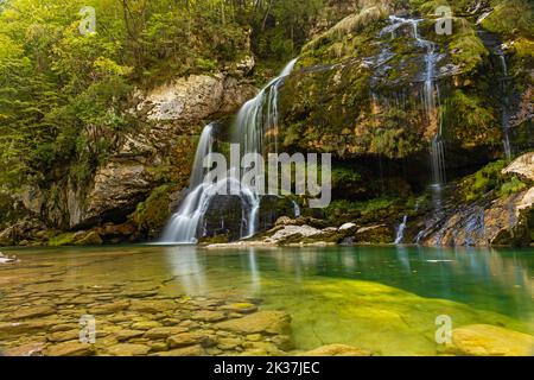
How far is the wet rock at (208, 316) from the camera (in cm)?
311.5
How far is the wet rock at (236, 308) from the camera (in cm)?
338.9
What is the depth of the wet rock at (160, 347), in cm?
239.6
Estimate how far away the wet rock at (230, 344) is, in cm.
245.3
